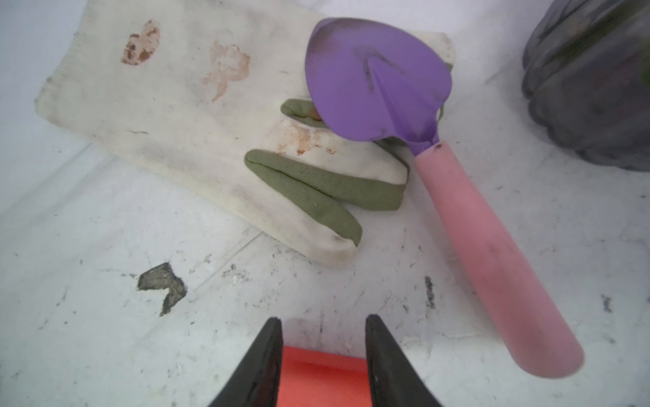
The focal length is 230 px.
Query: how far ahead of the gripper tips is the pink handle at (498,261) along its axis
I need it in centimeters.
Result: 1.2 cm
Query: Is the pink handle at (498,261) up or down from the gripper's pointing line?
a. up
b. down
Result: a
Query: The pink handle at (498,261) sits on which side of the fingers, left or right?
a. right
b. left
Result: a
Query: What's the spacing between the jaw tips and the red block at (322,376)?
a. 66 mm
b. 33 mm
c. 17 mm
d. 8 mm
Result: b
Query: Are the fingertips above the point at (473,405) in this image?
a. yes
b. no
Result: a
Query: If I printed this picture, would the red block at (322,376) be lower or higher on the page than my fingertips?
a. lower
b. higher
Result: a
